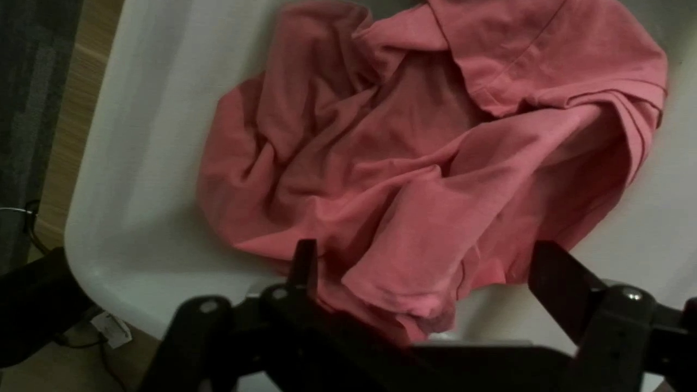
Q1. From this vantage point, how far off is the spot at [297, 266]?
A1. 13.3 cm

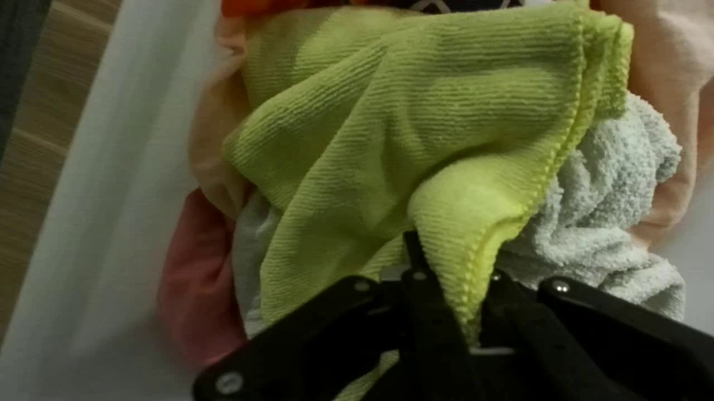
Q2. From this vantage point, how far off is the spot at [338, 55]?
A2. 16.6 cm

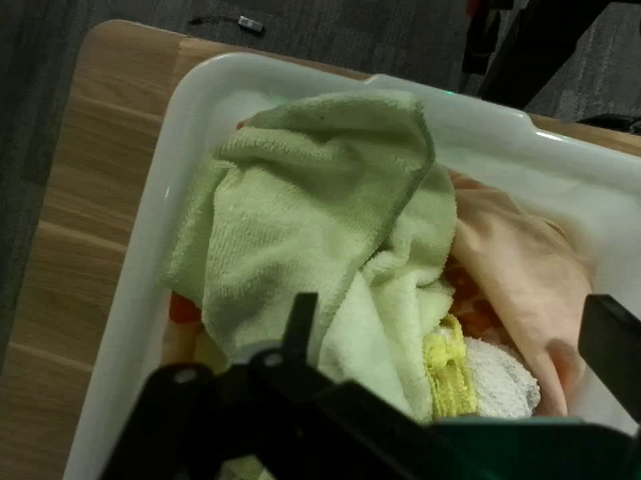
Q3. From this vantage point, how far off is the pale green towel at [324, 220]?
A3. 24.7 cm

